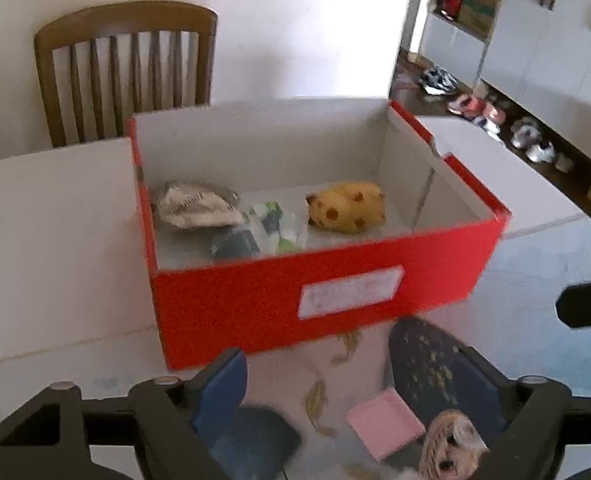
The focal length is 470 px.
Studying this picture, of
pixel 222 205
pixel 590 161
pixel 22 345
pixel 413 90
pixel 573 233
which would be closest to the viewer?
pixel 22 345

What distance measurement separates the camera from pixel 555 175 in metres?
2.14

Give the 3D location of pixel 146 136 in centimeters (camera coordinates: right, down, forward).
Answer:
(-14.4, -9.8, 42.9)

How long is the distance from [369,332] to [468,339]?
0.298 ft

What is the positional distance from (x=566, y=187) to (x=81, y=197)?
2235 millimetres

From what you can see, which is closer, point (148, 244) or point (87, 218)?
point (148, 244)

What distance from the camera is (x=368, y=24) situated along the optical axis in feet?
4.20

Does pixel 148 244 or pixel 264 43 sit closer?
pixel 148 244

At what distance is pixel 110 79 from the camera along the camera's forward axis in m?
1.10

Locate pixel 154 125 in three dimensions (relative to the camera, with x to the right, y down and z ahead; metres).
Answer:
(-0.135, -0.107, 0.425)

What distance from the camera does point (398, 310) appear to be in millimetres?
395

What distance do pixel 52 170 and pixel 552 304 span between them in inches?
23.14

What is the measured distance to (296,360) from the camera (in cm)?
36.6

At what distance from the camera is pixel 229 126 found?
17.97 inches

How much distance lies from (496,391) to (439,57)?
3.17m

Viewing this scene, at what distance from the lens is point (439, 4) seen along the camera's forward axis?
2723 millimetres

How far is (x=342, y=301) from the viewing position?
351 millimetres
